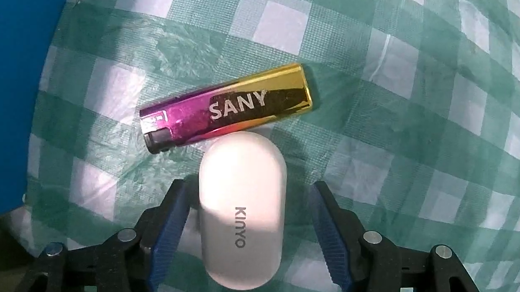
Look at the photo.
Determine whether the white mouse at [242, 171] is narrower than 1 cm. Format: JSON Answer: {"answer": false}
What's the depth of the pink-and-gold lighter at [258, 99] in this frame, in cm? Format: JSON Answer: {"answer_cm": 11.0}
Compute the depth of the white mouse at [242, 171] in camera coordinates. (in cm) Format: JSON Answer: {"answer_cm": 9.7}
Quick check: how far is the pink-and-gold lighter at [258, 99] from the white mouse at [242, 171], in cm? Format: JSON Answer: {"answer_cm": 3.2}
